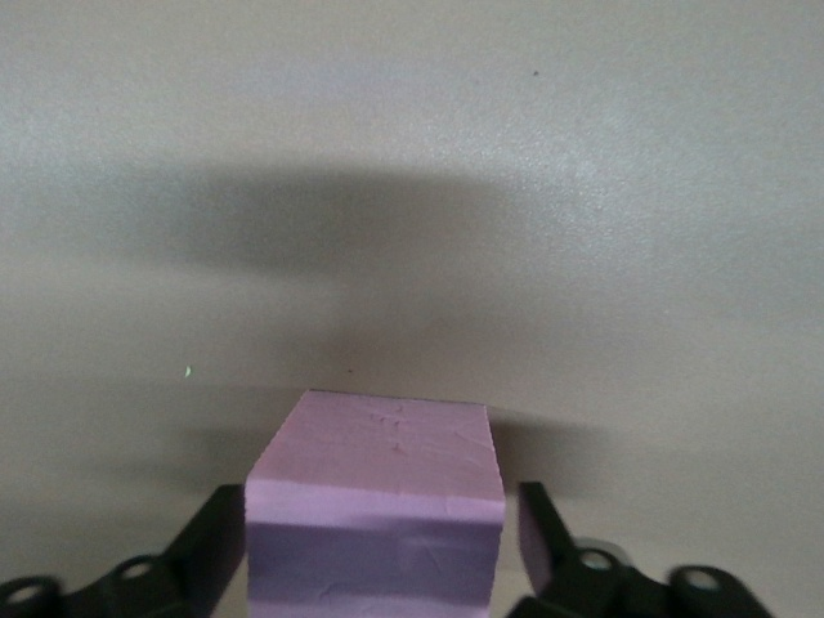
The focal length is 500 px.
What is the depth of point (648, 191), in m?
0.153
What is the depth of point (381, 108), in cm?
15.3
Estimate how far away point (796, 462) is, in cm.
16.8
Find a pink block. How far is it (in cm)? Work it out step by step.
Position in the image: (376, 492)
Edges: (246, 504), (504, 504)
Size in pixels = 504 - 246 = 258 px
Actual size ≈ 6.1 cm
Distance = focal length * actual size / size in pixels = 500 * 6.1 / 258 = 11.8 cm
